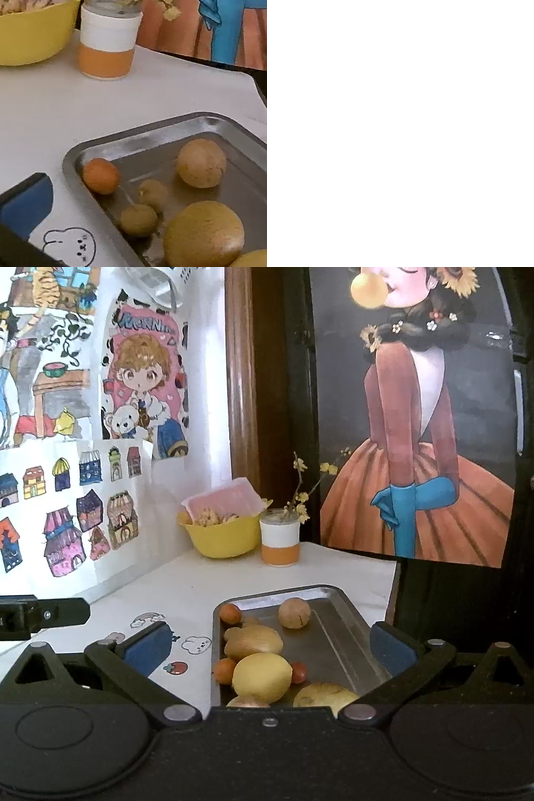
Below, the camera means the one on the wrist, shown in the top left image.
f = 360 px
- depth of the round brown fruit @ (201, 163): 0.312 m
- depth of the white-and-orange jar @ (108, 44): 0.463 m
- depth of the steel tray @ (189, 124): 0.400 m
